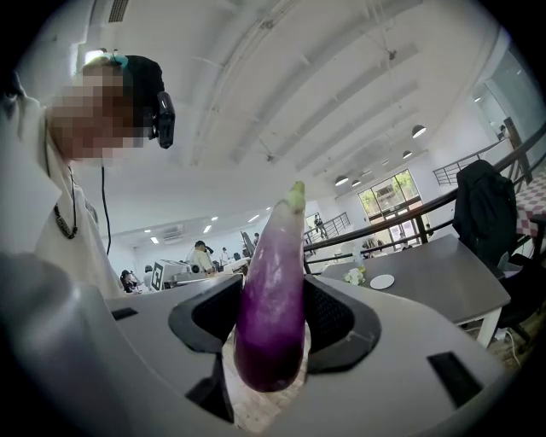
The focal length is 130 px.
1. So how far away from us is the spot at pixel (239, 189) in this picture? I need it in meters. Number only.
3.363
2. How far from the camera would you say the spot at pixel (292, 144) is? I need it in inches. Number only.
146.9
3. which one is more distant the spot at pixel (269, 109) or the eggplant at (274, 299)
spot at pixel (269, 109)
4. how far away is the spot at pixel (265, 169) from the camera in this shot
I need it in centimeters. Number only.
422.0
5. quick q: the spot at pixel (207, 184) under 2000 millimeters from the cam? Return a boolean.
false
